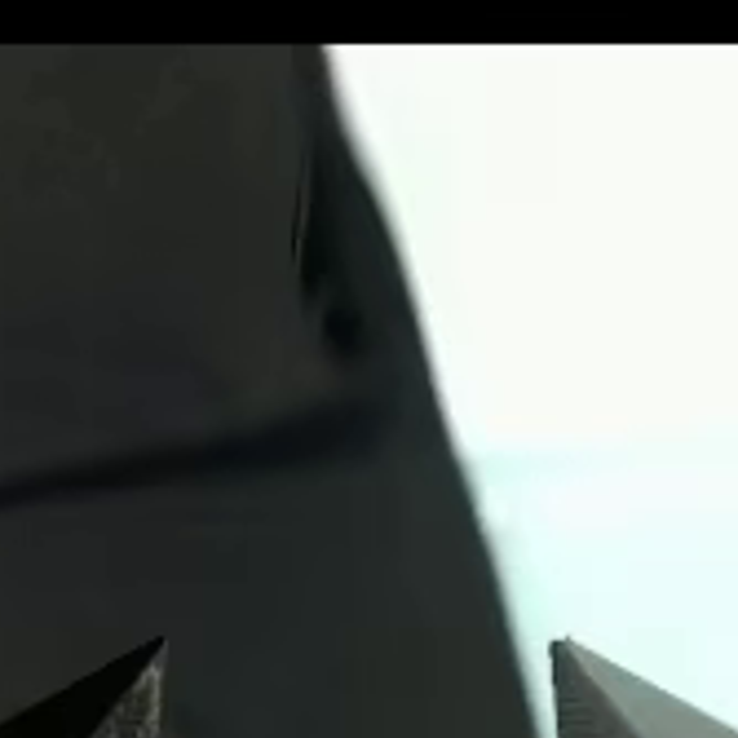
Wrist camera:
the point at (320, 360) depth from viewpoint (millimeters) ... 269
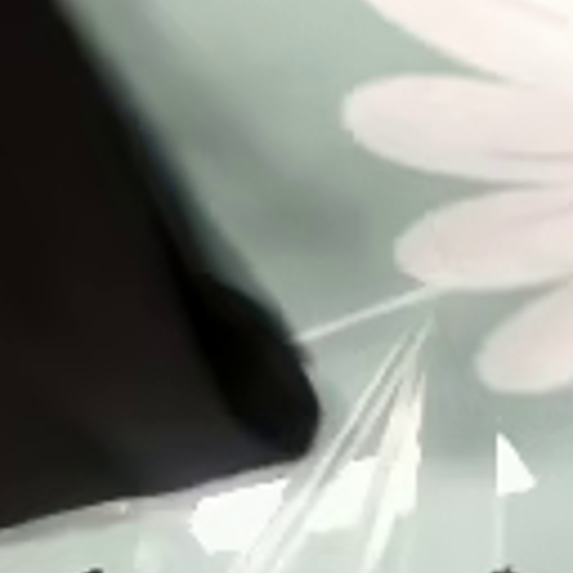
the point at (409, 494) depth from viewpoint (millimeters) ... 207
